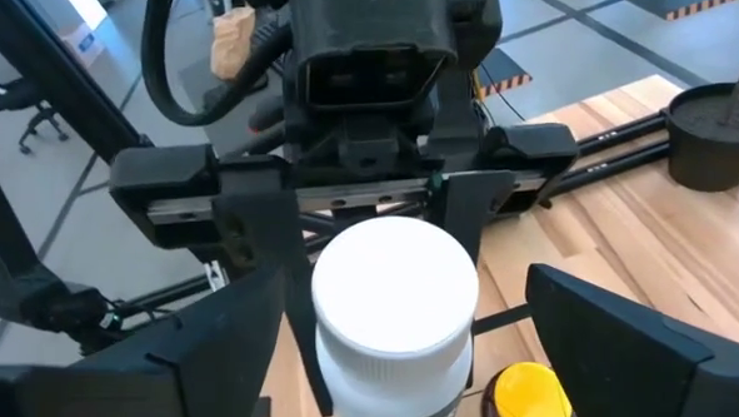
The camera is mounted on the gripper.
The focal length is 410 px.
**Let me know the depth of the spot at column 399, row 282. [m]**
Approx. 0.104m.

**What's the straight distance from the spot at column 645, row 60 over to the spot at column 657, row 29? [m]**
Approx. 0.338m.

**From the camera's point of view, is the spot at column 657, row 29 or the spot at column 304, row 303 farther away?**
The spot at column 657, row 29.

**What's the range from the camera to the spot at column 720, row 202? [m]**
Approx. 0.516m.

**is the spot at column 645, row 60 closer than 1.6m to the camera**
No.

**Can you measure the spot at column 720, row 202 to the spot at column 316, row 90? [m]**
Approx. 0.604m.

**Distance between the spot at column 707, row 33 and the spot at column 304, row 303 please
[m]**
Approx. 2.877m.

**Has the spot at column 707, row 33 got more than 3m of space between it and the camera?**
No.

